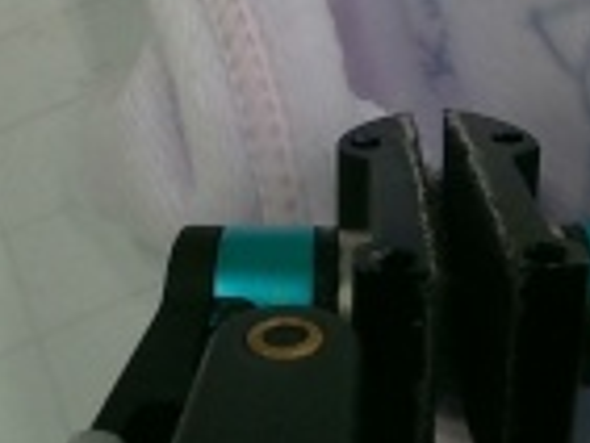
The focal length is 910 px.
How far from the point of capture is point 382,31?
14.6cm

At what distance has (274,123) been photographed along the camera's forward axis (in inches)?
5.01

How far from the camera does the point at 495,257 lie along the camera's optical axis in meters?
0.083

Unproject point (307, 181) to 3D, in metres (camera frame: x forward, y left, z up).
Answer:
(0.127, -0.002, 0.006)

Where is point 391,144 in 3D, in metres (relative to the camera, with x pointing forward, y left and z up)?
(0.102, -0.011, 0.009)

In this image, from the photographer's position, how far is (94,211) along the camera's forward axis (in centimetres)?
15.4

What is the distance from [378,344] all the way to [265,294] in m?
0.011

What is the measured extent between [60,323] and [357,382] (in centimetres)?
9.0

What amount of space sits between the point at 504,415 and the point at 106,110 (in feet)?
0.325

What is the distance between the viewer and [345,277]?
0.085m

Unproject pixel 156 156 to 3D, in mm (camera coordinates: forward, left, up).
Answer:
(142, 21, 10)

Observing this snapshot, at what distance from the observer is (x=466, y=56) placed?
13.2 cm

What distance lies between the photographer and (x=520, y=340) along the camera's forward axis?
0.260 feet

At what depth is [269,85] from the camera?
5.06 inches

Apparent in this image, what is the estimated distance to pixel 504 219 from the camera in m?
0.083
